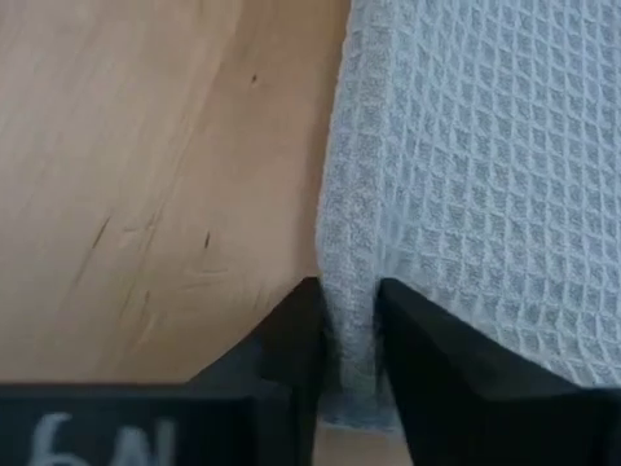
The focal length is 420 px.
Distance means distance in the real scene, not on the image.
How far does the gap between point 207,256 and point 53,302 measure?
33mm

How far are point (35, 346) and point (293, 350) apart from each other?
0.184 feet

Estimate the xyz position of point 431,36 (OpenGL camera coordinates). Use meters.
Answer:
(0.036, 0.058, -0.126)

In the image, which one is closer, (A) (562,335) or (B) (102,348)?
(B) (102,348)

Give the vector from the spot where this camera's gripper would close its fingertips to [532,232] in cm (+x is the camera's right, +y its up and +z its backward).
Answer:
(5.8, 1.9, -1.8)

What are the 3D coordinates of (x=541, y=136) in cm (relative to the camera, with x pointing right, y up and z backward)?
(7.3, 3.1, -13.5)

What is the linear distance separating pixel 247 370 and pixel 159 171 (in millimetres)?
56

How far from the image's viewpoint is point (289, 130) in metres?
0.109

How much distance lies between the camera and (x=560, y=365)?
4.80 inches

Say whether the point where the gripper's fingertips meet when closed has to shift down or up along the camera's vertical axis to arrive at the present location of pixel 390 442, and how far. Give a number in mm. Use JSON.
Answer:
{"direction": "down", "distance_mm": 33}

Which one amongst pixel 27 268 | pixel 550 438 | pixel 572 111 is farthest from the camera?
pixel 572 111

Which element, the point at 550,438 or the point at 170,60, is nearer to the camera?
the point at 550,438

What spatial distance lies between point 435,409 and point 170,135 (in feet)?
0.267

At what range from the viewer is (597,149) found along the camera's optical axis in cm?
14.1

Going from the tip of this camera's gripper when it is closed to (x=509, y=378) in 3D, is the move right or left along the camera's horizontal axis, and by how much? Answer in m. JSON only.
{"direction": "right", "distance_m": 0.020}

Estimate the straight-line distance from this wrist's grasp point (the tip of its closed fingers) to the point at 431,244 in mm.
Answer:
31

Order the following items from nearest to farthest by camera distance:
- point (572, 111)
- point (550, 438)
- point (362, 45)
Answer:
point (550, 438)
point (362, 45)
point (572, 111)

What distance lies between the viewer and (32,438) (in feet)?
0.116

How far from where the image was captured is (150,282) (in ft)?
0.307

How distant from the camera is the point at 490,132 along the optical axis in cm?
12.9

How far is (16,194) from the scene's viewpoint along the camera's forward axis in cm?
8.8

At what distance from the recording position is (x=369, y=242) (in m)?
0.103

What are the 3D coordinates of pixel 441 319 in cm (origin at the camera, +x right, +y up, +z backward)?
(2.5, -1.6, -8.1)

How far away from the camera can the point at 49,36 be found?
9.5cm

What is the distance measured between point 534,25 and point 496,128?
0.041 m

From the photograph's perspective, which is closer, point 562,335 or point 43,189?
point 43,189

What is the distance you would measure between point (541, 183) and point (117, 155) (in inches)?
4.78
